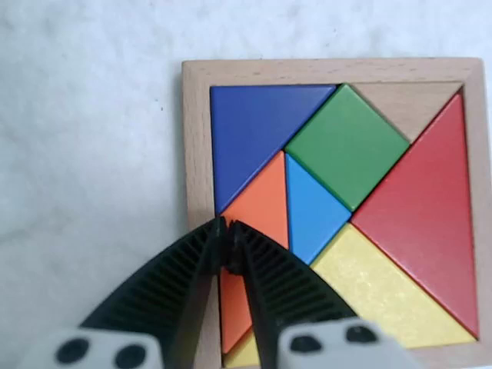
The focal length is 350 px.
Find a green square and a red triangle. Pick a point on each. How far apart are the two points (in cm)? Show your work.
Green square: pixel (346, 147), depth ≈ 13.1 cm
Red triangle: pixel (423, 223), depth ≈ 13.4 cm
Difference in the image plane ≈ 4.2 cm
Depth difference = 13.4 - 13.1 = 0.3 cm
Total distance = √(difference in the image plane² + depth difference²) = √(4.2² + 0.3²) = 4.2 cm
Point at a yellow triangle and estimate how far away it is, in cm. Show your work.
Pixel: (377, 285)
Edges: (329, 245), (438, 345)
Apparent span = √((438 - 329)² + (345 - 245)²) = 148 px
True span ≈ 5.8 cm
Distance from the camera = focal length · true span / apparent span = 350 · 5.8 / 148 = 13.7 cm
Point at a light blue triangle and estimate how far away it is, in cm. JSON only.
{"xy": [311, 216], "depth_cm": 12.8}
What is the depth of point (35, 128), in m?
0.130
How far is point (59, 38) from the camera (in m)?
0.133
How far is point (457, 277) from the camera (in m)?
0.134
